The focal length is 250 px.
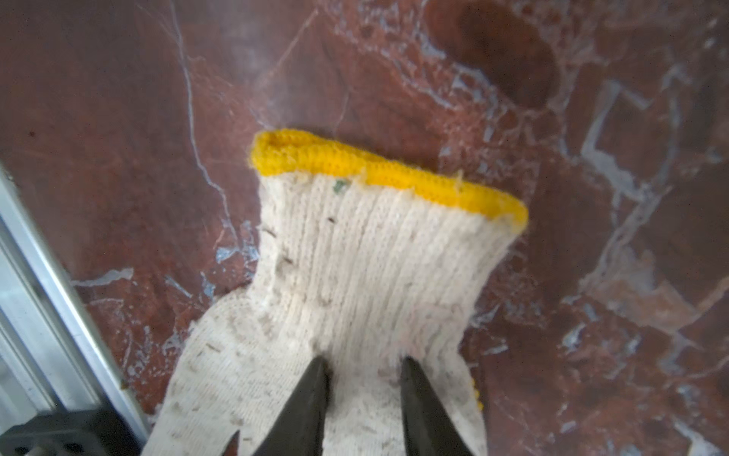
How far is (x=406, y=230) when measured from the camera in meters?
0.073

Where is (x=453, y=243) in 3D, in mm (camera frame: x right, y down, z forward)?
(25, 4, 71)

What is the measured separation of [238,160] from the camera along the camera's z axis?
0.271 feet

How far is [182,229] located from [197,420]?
0.076 metres

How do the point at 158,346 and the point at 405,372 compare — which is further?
the point at 158,346

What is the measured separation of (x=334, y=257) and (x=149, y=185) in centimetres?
7.0

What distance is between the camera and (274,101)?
7.6 cm

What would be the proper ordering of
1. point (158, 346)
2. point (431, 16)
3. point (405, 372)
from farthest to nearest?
point (158, 346) → point (405, 372) → point (431, 16)

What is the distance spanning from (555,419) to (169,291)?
0.154m

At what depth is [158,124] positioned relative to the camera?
0.083 metres

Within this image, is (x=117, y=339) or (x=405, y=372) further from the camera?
(x=117, y=339)

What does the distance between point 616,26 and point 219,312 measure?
5.53 inches

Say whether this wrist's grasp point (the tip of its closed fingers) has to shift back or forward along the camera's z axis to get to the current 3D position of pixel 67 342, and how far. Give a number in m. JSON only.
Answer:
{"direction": "forward", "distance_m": 0.019}

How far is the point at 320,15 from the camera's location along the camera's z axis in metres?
0.069

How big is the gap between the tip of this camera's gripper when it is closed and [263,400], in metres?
0.042

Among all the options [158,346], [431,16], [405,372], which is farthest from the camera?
[158,346]

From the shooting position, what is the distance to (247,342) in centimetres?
9.4

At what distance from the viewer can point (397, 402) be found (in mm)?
91

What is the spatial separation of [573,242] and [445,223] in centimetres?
4.1

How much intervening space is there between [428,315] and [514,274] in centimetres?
3.0

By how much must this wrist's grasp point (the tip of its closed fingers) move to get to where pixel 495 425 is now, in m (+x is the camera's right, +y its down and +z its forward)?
(0.051, 0.021, 0.003)

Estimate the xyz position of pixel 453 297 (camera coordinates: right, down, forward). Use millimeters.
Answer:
(27, 20, 77)

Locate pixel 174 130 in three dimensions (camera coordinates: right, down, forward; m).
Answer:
(-0.061, -0.029, 0.083)

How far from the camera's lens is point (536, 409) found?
94 millimetres

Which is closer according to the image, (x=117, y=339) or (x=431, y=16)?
(x=431, y=16)

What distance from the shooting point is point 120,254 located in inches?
3.90

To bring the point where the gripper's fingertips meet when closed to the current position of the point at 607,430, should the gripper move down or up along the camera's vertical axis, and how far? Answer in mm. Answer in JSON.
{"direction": "down", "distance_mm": 19}
